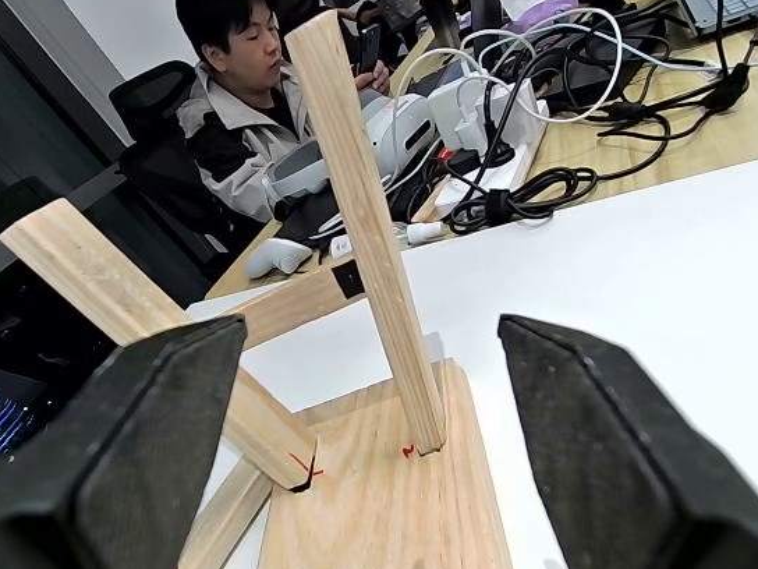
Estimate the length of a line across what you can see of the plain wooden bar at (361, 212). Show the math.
Real size ≈ 21.3 cm
Edges: (310, 23), (427, 452)
Size in the image = √((427 - 310)² + (452 - 23)²) = 445 px
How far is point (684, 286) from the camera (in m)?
0.271
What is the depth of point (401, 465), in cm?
24.5
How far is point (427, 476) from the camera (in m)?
0.232
